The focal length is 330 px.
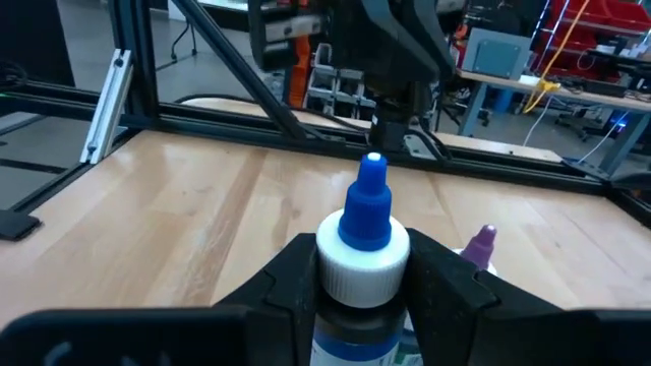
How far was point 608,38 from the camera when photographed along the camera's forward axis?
3.802m

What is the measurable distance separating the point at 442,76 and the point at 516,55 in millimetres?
2085

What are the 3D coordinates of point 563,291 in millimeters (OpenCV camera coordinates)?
(230, 104, 316)

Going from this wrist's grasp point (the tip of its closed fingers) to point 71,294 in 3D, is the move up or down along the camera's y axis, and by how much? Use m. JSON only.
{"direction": "down", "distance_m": 0.060}

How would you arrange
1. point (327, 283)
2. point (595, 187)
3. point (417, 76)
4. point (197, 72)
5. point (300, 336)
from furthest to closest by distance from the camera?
point (197, 72), point (595, 187), point (417, 76), point (327, 283), point (300, 336)

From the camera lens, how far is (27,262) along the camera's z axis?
0.815 ft

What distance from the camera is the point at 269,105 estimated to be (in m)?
0.457

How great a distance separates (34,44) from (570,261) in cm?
303.6

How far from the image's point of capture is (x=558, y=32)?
386.9 cm

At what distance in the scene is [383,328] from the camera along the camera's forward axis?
0.091 m

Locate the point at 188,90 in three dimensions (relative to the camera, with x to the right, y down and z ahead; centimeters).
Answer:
(-118.7, -80.1, 280.6)

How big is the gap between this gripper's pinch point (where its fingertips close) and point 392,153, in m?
0.395

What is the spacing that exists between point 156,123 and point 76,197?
0.581 ft

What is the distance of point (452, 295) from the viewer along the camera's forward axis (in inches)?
2.64

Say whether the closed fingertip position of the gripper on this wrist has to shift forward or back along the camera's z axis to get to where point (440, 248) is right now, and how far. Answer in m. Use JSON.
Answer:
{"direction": "back", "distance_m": 0.022}

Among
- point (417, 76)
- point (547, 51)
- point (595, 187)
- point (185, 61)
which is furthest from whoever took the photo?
point (547, 51)

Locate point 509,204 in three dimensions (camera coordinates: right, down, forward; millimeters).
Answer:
(252, 29, 450)

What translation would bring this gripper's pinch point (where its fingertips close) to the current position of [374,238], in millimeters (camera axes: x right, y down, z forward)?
(2, -4, -22)

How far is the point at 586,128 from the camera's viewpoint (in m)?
3.584

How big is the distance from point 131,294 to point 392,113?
0.376 meters

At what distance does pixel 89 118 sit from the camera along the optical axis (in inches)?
18.16

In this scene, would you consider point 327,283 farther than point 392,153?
No

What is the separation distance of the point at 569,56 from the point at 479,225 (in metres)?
4.831

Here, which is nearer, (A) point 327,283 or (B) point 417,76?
(A) point 327,283

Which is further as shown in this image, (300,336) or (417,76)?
(417,76)

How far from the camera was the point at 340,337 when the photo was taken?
91 mm

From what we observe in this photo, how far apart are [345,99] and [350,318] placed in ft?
6.582
